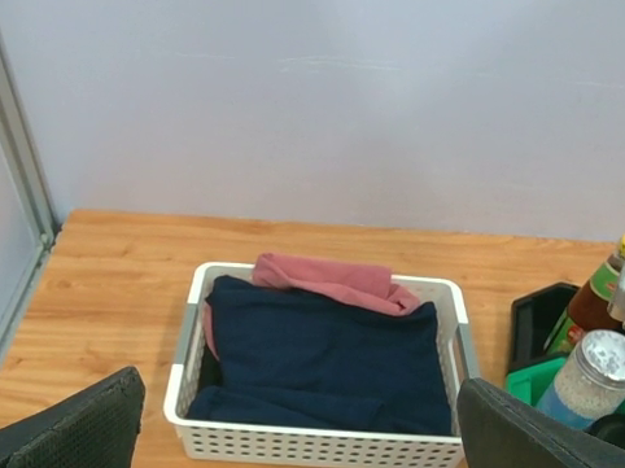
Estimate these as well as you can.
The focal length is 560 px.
the white basket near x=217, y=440 separation from fingertips:
39 centimeters
the navy cloth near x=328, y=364 depth estimate:
58 centimeters
lateral move to align with the navy cloth:
right 2 centimeters
